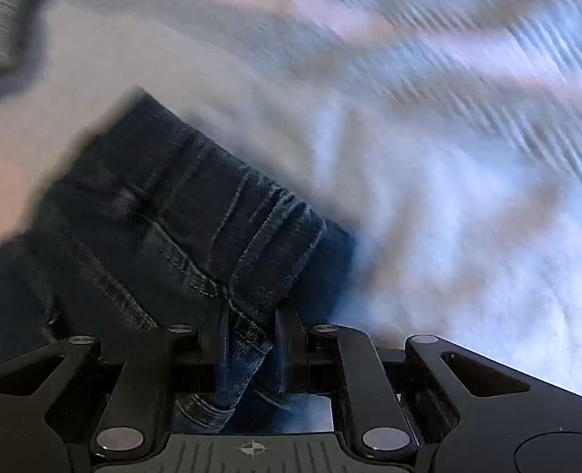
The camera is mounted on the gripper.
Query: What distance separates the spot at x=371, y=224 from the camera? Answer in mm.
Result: 173 millimeters
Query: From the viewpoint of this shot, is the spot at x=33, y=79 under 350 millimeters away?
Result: No
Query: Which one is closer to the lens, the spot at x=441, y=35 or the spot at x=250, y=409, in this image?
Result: The spot at x=250, y=409
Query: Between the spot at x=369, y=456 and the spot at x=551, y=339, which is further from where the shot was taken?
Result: The spot at x=551, y=339
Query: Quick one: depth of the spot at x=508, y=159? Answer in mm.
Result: 153 millimeters
